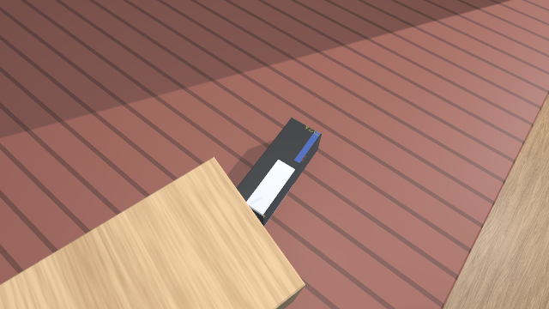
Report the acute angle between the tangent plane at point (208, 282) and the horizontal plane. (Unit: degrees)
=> 0 deg
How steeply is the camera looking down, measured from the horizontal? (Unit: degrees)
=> 62 deg
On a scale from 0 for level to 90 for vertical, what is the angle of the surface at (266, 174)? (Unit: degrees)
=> 0 deg
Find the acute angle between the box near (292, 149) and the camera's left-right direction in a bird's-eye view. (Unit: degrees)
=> 56 deg
